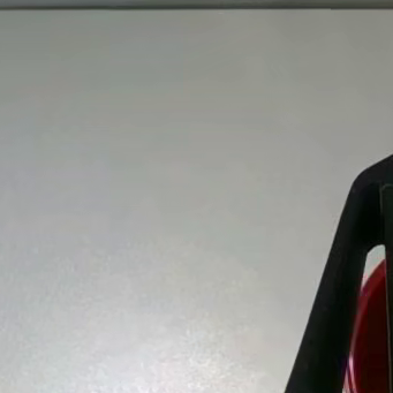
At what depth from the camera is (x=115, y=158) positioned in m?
0.359

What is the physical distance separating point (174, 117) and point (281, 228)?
0.252 ft

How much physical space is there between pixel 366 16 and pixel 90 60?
0.135 metres

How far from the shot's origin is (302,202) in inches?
12.70

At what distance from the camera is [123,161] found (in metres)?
0.357

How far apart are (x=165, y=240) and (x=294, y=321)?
6.9 cm

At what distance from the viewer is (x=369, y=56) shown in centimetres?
34.0

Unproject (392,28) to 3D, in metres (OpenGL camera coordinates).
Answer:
(0.092, 0.080, -0.341)

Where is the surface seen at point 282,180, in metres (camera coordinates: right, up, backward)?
(0.039, 0.007, -0.330)

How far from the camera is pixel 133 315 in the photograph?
0.327 meters

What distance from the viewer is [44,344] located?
334 millimetres

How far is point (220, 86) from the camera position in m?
0.357

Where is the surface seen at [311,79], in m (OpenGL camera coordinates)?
(0.054, 0.054, -0.344)

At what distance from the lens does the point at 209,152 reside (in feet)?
1.134

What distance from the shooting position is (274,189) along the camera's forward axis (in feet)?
1.079
